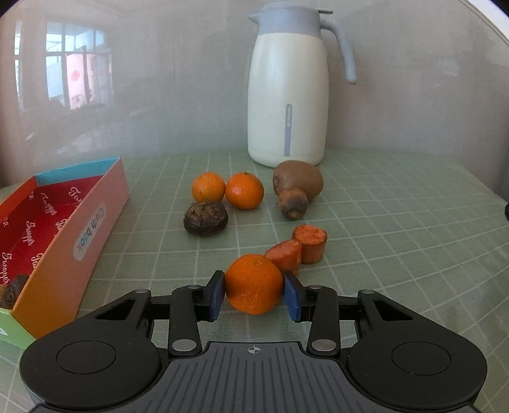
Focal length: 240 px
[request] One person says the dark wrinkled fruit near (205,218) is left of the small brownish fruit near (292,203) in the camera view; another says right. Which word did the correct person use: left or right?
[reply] left
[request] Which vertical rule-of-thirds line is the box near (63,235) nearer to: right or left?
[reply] left
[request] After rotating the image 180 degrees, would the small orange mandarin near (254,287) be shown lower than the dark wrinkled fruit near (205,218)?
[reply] no
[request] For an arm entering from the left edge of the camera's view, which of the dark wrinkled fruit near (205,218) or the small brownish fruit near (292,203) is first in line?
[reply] the dark wrinkled fruit
